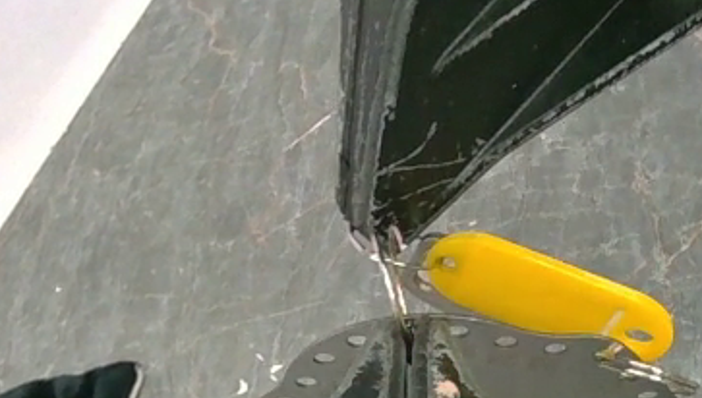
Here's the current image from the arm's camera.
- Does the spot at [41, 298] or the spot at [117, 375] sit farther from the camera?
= spot at [41, 298]
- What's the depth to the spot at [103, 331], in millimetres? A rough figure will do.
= 643
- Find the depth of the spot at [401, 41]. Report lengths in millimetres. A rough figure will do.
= 135
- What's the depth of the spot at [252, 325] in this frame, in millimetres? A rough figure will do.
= 576
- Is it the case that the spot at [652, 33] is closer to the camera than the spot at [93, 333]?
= Yes
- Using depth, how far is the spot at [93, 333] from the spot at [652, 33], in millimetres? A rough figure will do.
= 573
